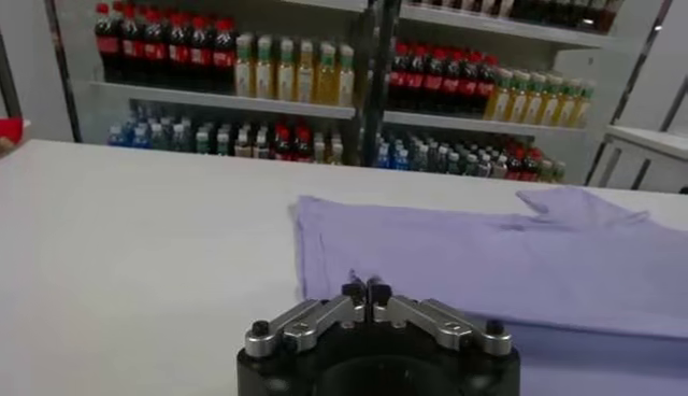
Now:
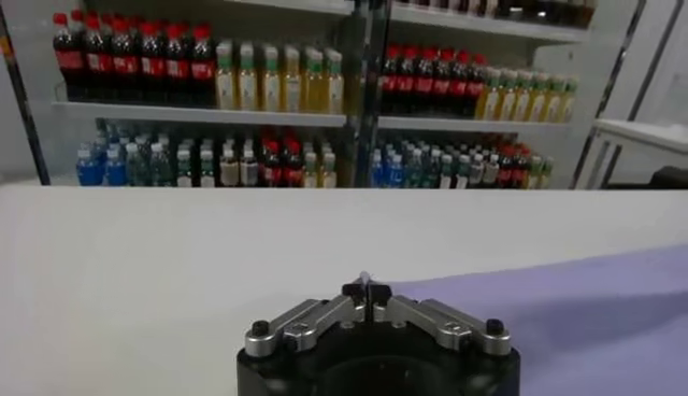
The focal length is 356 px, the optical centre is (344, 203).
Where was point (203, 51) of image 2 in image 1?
[224, 41]
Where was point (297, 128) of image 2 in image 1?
[308, 118]
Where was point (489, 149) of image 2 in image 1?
[500, 150]
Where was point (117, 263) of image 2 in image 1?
[103, 198]
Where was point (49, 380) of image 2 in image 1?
[34, 262]
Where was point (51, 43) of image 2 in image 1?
[92, 29]
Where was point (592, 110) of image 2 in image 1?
[607, 116]
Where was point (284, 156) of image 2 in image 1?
[295, 144]
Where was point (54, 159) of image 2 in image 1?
[89, 134]
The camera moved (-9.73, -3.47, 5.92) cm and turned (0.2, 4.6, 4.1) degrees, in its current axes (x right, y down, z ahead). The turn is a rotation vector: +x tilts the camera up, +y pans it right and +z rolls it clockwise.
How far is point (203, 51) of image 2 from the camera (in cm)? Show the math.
In image 1: (224, 41)
Lens distortion: small
Corrected for the turn = (224, 41) rotated by (-0.2, -4.6, -4.1) degrees = (180, 48)
Parallax in x = 180 - 203 = -23 px
Pixels from centre = 180 - 344 = -164 px
Depth = (focal length × move right - pixels from centre × move ahead) / parallax = (356 × (-9.73) - (-164) × 5.92) / (-23) = (-3463.88 - (-970.88)) / (-23) = -2493 / (-23) = 108.4 cm
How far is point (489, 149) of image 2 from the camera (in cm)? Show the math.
In image 1: (500, 150)
Lens distortion: small
Corrected for the turn = (500, 150) rotated by (-0.2, -4.6, -4.1) degrees = (463, 143)
Parallax in x = 463 - 489 = -26 px
Pixels from centre = 463 - 344 = 119 px
Depth = (focal length × move right - pixels from centre × move ahead) / parallax = (356 × (-9.73) - 119 × 5.92) / (-26) = (-3463.88 - 704.48) / (-26) = -4168.36 / (-26) = 160.3 cm
